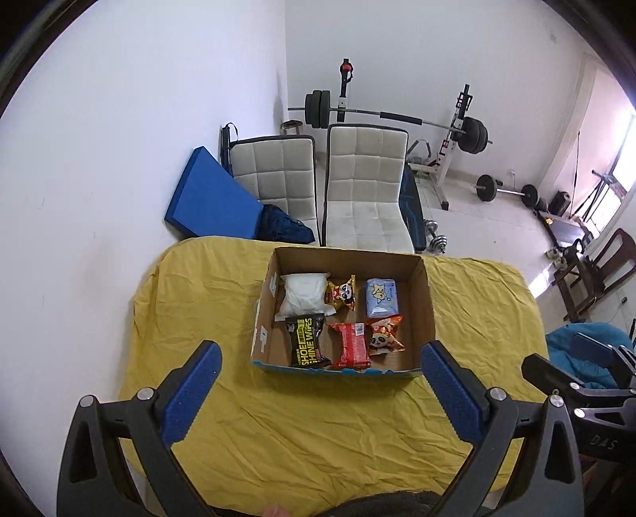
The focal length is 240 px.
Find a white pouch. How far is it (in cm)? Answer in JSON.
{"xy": [303, 296], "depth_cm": 52.1}
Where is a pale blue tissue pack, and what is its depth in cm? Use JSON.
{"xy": [381, 303], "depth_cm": 53.9}
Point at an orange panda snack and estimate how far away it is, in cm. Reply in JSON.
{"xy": [384, 335], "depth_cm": 47.3}
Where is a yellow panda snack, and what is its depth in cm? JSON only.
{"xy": [341, 296], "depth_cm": 53.7}
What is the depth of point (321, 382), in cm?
47.7
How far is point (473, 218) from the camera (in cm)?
192.4
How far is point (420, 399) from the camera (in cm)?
44.8
